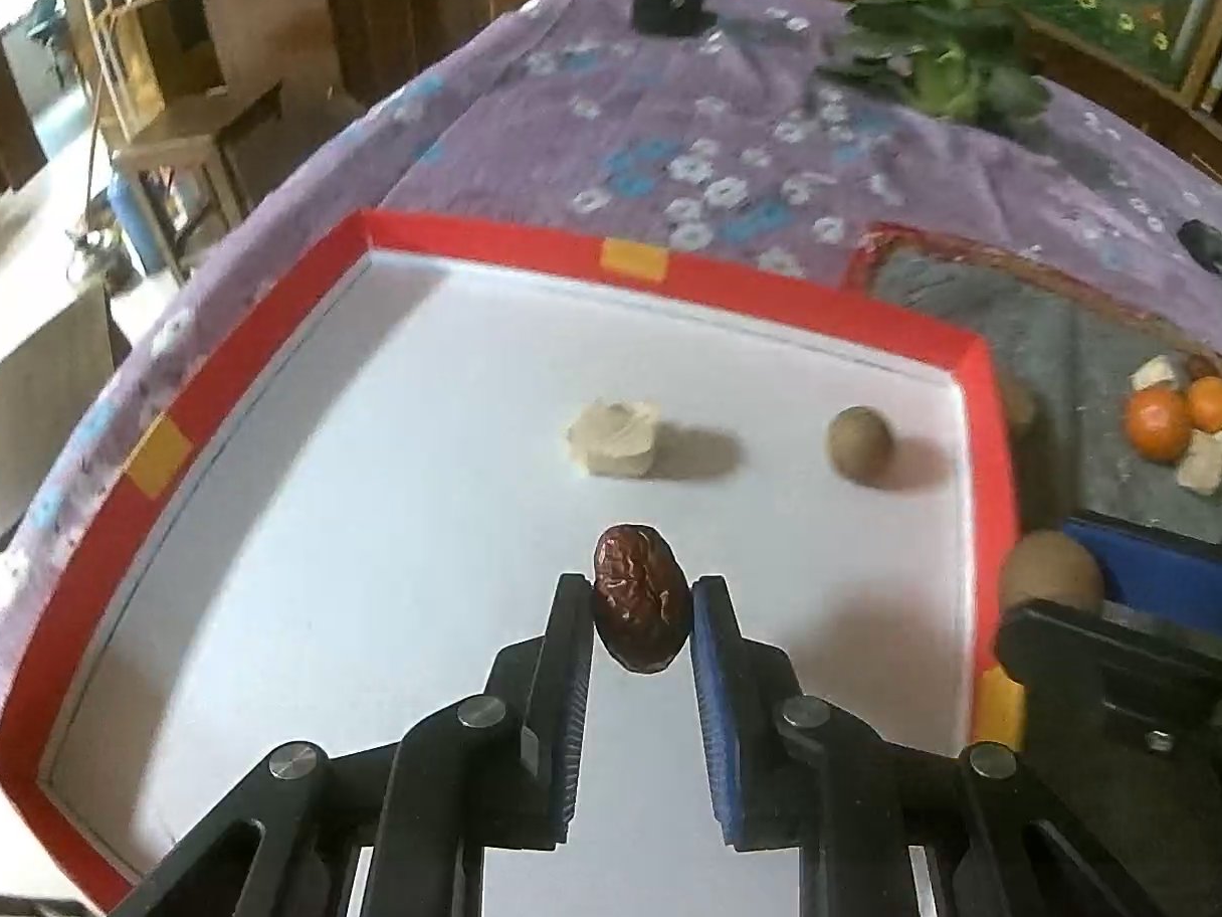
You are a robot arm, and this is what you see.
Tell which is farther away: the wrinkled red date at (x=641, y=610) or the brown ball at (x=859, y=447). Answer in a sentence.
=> Of the wrinkled red date at (x=641, y=610) and the brown ball at (x=859, y=447), the one farther from the camera is the brown ball.
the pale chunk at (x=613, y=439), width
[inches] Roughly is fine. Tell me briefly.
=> The pale chunk at (x=613, y=439) is approximately 1 inch in width.
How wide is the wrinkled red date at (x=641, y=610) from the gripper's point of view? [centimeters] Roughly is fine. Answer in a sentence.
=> Measured across, the wrinkled red date at (x=641, y=610) comes to 2 centimeters.
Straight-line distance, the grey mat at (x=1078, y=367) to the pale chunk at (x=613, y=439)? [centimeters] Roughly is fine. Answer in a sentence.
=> The direct distance between the grey mat at (x=1078, y=367) and the pale chunk at (x=613, y=439) works out to 23 centimeters.
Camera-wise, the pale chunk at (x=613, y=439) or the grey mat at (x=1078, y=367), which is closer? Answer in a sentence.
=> Of the grey mat at (x=1078, y=367) and the pale chunk at (x=613, y=439), the one nearer the lens is the pale chunk.
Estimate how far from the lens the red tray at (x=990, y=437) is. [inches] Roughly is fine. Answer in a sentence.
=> The red tray at (x=990, y=437) is at a depth of 7 inches.
